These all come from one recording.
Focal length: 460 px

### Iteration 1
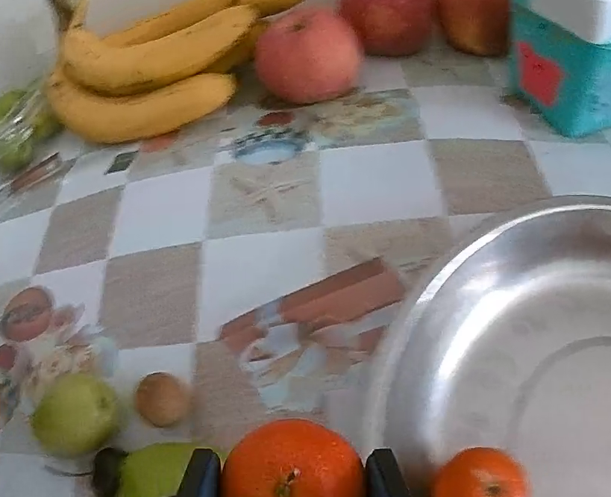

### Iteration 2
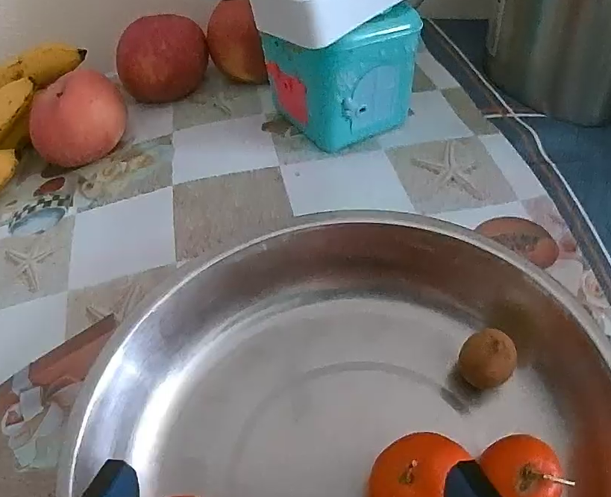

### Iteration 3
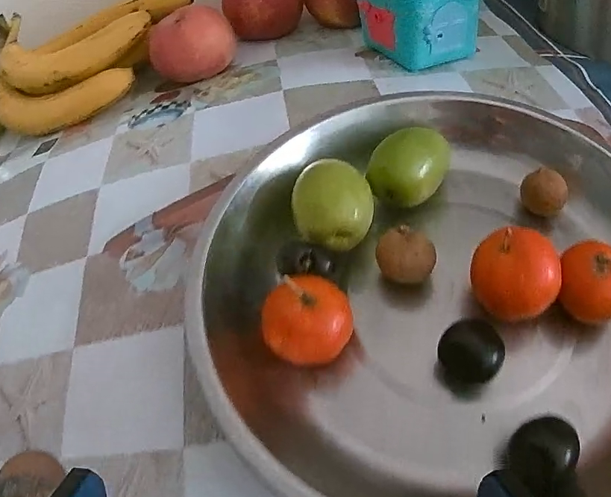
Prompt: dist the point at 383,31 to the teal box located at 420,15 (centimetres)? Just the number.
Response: 4.1

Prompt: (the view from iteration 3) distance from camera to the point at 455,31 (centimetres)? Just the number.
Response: 30.7

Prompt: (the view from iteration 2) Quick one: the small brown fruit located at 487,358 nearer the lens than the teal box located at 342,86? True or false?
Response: true

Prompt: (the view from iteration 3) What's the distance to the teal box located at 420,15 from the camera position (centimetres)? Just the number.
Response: 28.5

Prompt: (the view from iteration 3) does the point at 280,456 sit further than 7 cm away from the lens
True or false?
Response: true

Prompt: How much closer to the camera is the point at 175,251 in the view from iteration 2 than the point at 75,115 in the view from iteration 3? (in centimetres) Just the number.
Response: 11.5

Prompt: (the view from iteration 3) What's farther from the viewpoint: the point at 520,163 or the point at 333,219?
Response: point at 520,163

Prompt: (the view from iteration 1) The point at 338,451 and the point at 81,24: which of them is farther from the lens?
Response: point at 81,24

